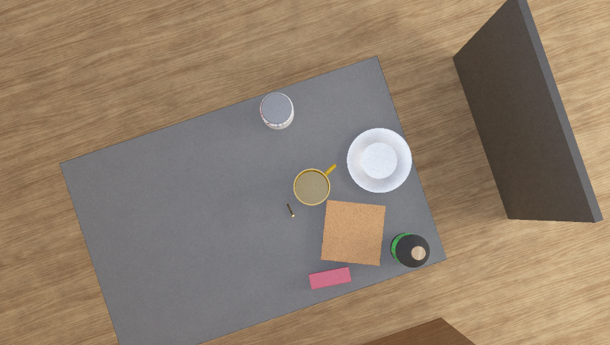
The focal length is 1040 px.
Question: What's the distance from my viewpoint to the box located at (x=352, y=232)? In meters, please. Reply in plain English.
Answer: The box located at (x=352, y=232) sits about 2.55 m away.

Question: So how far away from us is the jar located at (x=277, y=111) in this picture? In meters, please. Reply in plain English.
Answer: Around 2.45 m.

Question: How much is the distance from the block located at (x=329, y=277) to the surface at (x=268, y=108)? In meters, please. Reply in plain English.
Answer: I get 0.44 m.

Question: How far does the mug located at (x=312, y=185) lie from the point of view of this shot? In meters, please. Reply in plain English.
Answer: 2.57 m, roughly.

